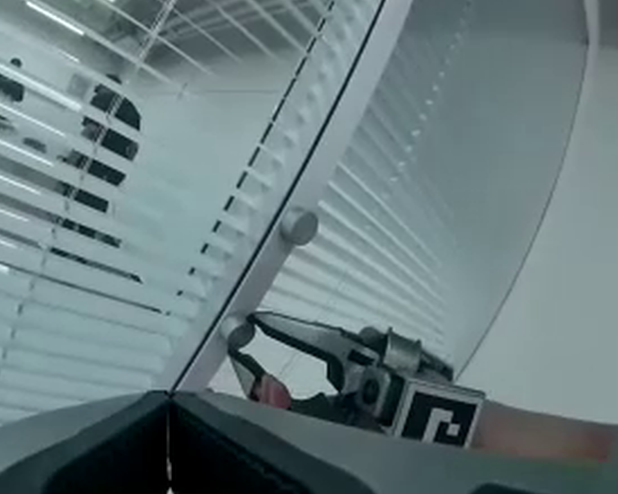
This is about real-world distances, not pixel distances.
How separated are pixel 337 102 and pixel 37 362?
0.985 ft

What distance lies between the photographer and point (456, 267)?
643 millimetres

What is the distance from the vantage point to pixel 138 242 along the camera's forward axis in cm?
21.2

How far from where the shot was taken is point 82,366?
211 mm

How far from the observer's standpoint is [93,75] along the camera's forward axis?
0.150 meters

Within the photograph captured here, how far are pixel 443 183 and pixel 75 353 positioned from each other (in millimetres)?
476

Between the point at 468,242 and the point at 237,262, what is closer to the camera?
the point at 237,262

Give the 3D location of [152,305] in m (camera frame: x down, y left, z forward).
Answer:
(0.047, 0.114, 0.236)

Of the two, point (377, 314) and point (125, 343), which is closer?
point (125, 343)

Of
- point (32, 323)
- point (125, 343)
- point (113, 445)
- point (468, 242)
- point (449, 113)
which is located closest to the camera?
point (113, 445)

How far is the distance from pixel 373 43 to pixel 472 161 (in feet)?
1.079

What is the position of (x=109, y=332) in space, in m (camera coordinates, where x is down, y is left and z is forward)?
(0.068, 0.142, 0.219)

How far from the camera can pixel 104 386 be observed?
0.755 feet

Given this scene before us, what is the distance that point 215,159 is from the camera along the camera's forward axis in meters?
0.236

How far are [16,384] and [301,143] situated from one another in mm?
286

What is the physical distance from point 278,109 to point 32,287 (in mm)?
221

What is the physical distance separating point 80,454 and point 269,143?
23.9cm

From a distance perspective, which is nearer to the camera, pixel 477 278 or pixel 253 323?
pixel 253 323

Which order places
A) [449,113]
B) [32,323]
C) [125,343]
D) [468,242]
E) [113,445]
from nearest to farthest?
[113,445] → [32,323] → [125,343] → [449,113] → [468,242]

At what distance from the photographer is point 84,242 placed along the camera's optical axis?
18.2 cm

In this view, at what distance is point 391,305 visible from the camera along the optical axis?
20.29 inches

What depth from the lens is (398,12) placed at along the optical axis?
27.3 centimetres

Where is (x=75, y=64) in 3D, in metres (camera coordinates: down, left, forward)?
(-0.103, 0.119, 0.140)
